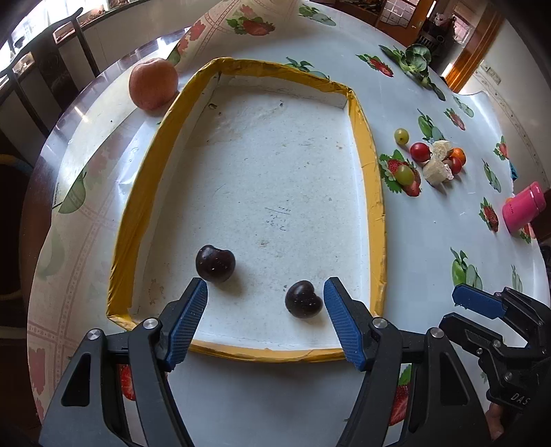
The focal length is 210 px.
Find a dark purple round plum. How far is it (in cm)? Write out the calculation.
Location: (215, 264)
Edges: (195, 259), (233, 270)
Size in pixels = sqrt((233 - 195)^2 + (270 - 259)^2) = 40 px
Actual size ≈ 2.8 cm
Depth = focal length * actual size / size in pixels = 210 * 2.8 / 40 = 14.7 cm
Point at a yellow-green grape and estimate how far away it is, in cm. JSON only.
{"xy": [400, 134], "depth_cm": 23.5}
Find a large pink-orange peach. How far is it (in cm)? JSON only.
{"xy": [154, 79], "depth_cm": 18.5}
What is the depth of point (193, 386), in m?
0.129
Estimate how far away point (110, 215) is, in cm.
16.9
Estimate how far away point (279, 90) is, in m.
0.243
